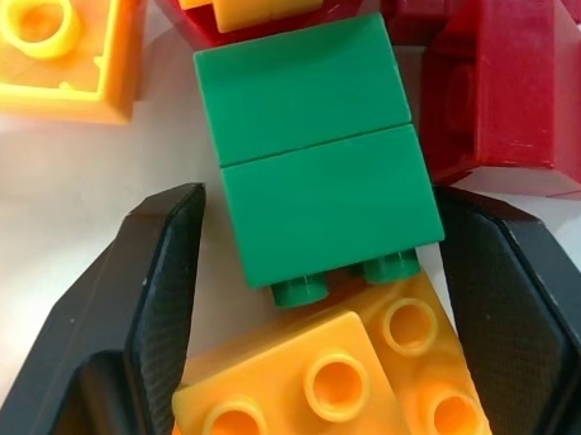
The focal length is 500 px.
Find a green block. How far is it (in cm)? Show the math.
Pixel: (298, 90)
Edge pixels: (207, 110), (397, 66)
Apparent size = √((397 − 207)² + (110 − 66)²) = 195 px
True size ≈ 3.3 cm
Distance from the camera = focal length × true size / apparent size = 500 × 3.3 / 195 = 8.5 cm
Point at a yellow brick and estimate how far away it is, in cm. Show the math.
Pixel: (298, 397)
Edge pixels: (176, 392), (391, 392)
Apparent size = 391 − 176 = 215 px
True size ≈ 3.4 cm
Distance from the camera = focal length × true size / apparent size = 500 × 3.4 / 215 = 7.9 cm
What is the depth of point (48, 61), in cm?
8.9
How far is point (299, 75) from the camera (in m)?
0.09
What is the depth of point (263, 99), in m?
0.09
